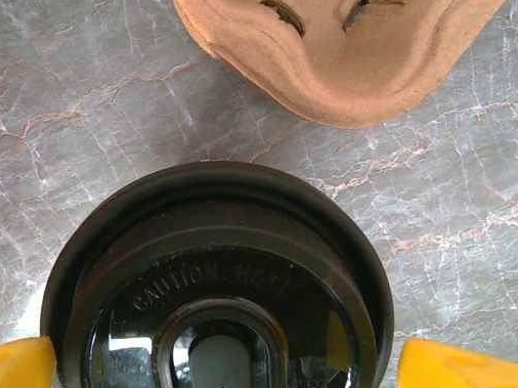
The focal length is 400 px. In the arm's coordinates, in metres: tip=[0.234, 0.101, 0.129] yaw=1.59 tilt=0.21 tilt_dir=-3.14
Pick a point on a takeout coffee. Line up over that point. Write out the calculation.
Takeout coffee: pixel (218, 324)
Where the gripper would land: (228, 358)
Offset right in the picture ≈ -0.002 m
Offset up in the picture ≈ 0.012 m
Picture right, in the arm's axes = (cos(yaw), sin(yaw)) = (cos(1.59), sin(1.59)) = (-0.019, 1.000)
Picture up, in the arm's axes = (-sin(yaw), cos(yaw)) = (-1.000, -0.019)
Move = offset right * picture right + offset up * picture up = -0.002 * (-0.019, 1.000) + 0.012 * (-1.000, -0.019) = (-0.012, -0.002) m
Goal = tip + move = (0.234, 0.101) + (-0.012, -0.002) = (0.222, 0.099) m
Length of the move = sqrt((-0.012)^2 + (-0.002)^2) = 0.012 m
Lined up before moving (within 0.02 m)? 0.012 < 0.02, so yes
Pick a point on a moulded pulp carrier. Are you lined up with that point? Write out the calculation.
Moulded pulp carrier: pixel (346, 37)
Where the gripper would land: (228, 358)
Offset right in the picture ≈ 0.050 m
Offset up in the picture ≈ 0.085 m
Picture right, in the arm's axes = (cos(yaw), sin(yaw)) = (cos(1.59), sin(1.59)) = (-0.019, 1.000)
Picture up, in the arm's axes = (-sin(yaw), cos(yaw)) = (-1.000, -0.019)
Move = offset right * picture right + offset up * picture up = 0.050 * (-0.019, 1.000) + 0.085 * (-1.000, -0.019) = (-0.086, 0.048) m
Goal = tip + move = (0.234, 0.101) + (-0.086, 0.048) = (0.148, 0.149) m
Length of the move = sqrt((-0.086)^2 + 0.048^2) = 0.098 m
Lined up (within 0.02 m)? 0.098 >= 0.02, so no
